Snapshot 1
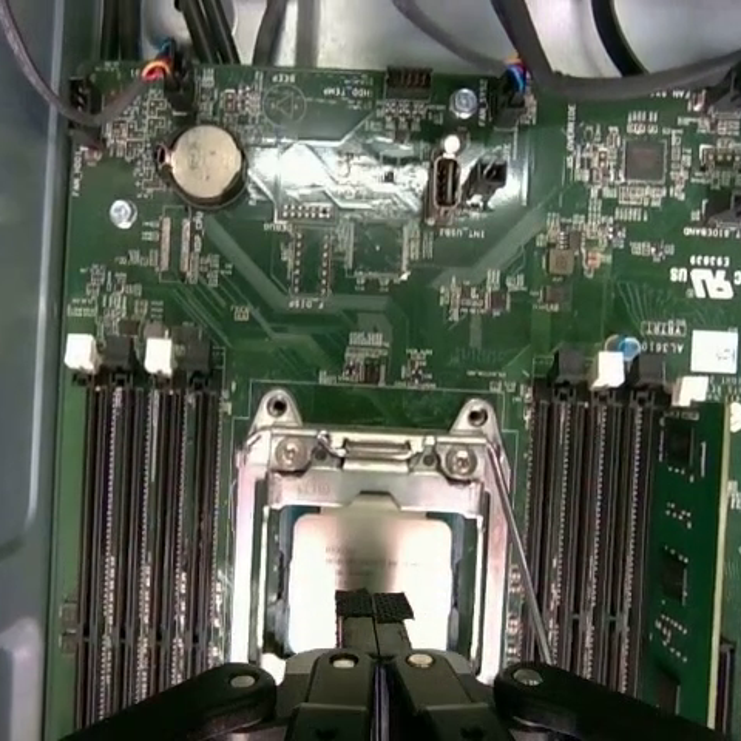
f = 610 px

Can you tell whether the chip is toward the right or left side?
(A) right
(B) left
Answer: A
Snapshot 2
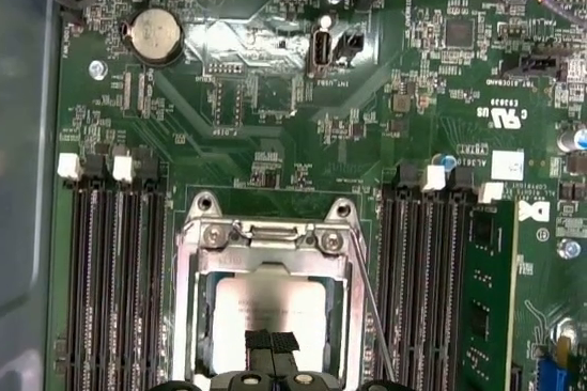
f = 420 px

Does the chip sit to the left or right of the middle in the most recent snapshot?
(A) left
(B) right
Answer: B
